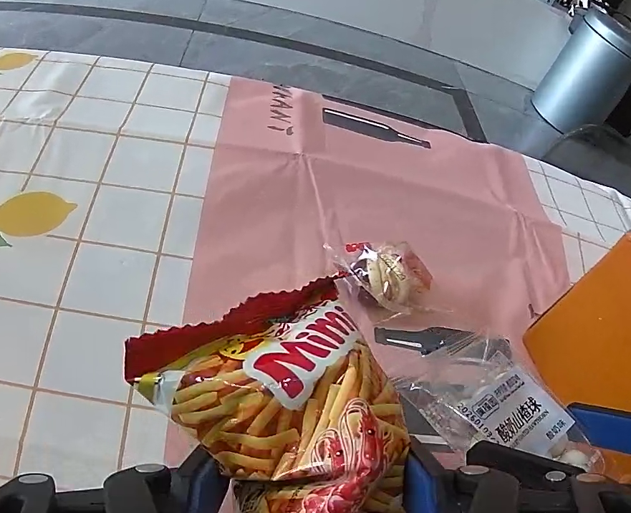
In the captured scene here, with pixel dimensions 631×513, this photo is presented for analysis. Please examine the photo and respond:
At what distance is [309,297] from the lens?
0.145 metres

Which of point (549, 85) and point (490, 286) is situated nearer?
point (490, 286)

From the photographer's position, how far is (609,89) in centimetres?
141.7

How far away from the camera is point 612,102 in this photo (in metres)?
1.450

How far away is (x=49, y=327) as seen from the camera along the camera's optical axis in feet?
0.824

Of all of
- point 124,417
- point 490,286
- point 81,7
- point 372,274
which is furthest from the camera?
point 81,7

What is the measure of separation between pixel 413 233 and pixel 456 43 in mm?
1426

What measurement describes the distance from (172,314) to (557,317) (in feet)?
0.765

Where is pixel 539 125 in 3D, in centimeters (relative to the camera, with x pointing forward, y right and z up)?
(153.4, 69.2, 42.4)

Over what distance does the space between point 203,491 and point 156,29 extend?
1353 millimetres

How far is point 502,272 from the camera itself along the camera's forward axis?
378 millimetres

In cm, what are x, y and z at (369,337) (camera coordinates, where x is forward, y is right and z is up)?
(30.7, 3.2, -4.6)

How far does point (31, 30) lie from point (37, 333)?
121.2cm

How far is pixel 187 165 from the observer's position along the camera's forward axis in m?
0.351

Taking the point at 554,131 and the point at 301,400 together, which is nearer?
the point at 301,400

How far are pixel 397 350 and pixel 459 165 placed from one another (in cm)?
21.3

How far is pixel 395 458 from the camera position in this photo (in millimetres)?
117

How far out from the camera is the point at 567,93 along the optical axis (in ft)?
4.886

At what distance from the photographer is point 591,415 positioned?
212mm

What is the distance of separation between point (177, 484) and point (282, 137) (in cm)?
32.5

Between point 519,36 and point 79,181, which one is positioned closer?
point 79,181

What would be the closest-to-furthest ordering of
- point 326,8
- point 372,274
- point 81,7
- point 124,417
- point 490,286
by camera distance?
point 124,417 < point 372,274 < point 490,286 < point 81,7 < point 326,8

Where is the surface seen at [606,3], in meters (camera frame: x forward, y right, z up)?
(1.578, 1.038, 0.952)
